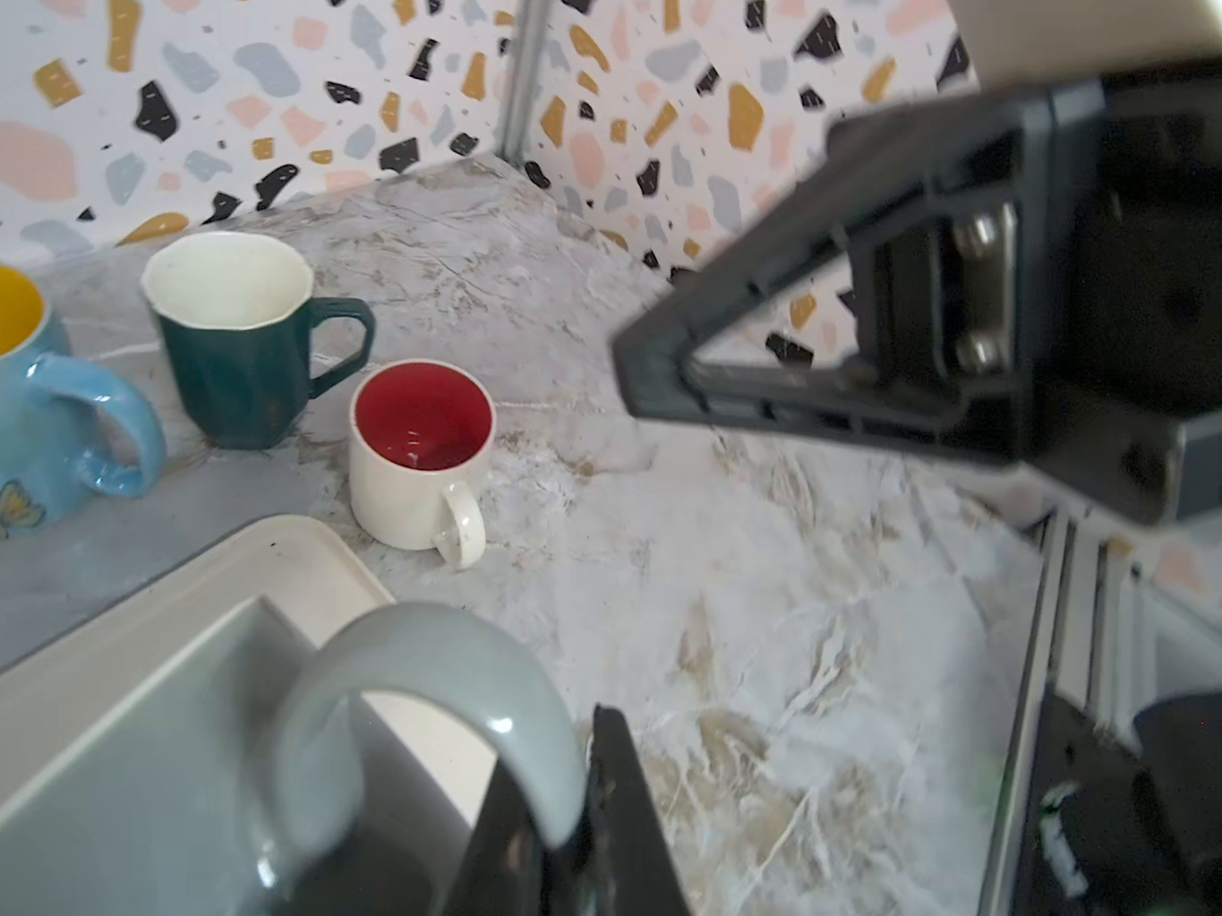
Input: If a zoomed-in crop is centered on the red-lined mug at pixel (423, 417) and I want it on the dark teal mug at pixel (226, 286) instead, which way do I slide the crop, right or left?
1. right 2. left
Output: 2
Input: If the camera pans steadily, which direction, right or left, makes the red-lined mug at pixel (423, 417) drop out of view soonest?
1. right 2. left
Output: 1
